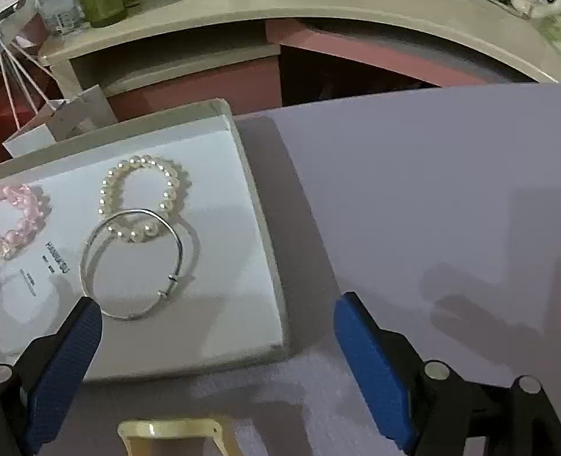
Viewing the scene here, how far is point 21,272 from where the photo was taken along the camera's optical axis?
0.666 feet

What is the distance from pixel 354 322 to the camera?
4.12 inches

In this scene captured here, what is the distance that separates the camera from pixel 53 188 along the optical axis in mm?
246

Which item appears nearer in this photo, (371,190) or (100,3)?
(371,190)

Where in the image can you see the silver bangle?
(133, 270)

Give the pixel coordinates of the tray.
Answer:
(260,236)

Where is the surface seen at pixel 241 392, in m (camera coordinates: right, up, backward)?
(-0.017, -0.081, -0.163)

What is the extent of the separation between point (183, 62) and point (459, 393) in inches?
23.77

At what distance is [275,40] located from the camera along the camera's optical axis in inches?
21.61

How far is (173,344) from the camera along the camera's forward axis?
0.581 feet

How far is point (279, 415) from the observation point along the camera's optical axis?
0.513ft

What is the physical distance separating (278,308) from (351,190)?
101 mm

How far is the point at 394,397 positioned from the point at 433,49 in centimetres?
54.7

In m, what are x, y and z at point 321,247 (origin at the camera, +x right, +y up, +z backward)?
(0.024, -0.011, -0.209)

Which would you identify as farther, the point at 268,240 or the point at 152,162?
the point at 152,162

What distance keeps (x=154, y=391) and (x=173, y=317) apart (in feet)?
0.14

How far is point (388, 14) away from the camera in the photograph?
0.43 metres

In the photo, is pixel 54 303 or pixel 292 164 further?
pixel 292 164

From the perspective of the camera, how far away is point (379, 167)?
24.3 centimetres
